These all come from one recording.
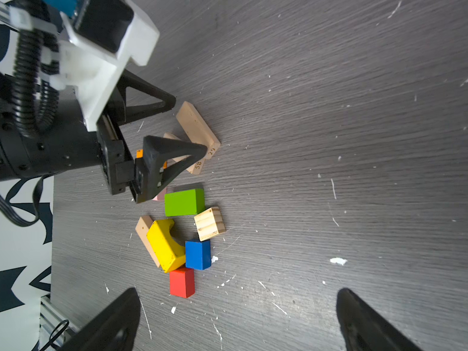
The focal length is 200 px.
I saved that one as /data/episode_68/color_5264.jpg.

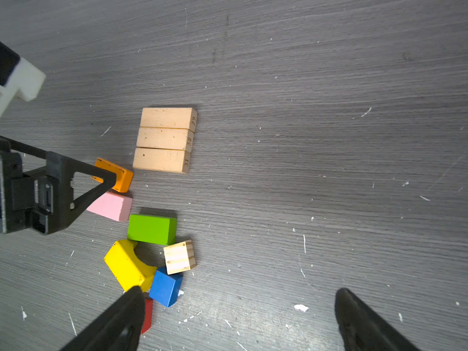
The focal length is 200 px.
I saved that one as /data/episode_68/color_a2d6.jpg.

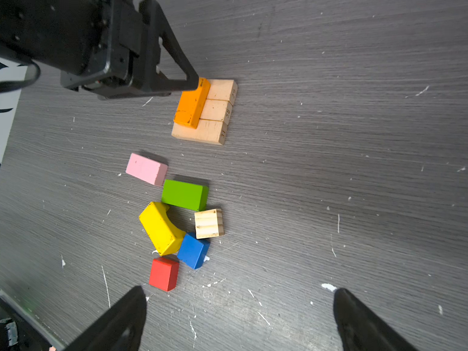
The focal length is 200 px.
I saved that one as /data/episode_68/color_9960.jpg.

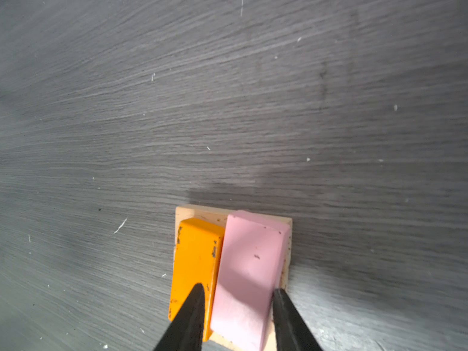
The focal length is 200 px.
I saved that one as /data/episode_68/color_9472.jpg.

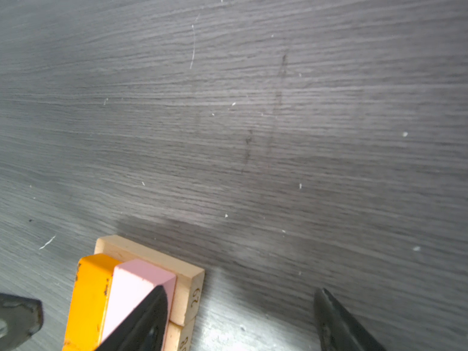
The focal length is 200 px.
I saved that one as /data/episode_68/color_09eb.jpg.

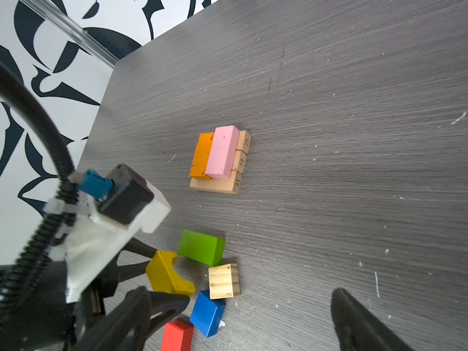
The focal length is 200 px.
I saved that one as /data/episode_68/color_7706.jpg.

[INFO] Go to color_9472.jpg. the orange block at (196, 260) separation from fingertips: 3.1 centimeters
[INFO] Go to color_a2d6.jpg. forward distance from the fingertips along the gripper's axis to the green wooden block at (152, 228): 13.0 centimeters
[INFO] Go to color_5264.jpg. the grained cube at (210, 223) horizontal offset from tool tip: left 3.2 centimeters
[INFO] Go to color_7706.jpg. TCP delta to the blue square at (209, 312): left 3.0 centimeters / down 11.9 centimeters / forward 6.8 centimeters
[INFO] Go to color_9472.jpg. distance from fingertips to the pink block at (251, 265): 1.5 centimeters
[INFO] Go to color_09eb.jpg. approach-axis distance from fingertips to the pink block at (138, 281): 0.7 centimeters
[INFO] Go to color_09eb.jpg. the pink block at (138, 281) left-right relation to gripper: left
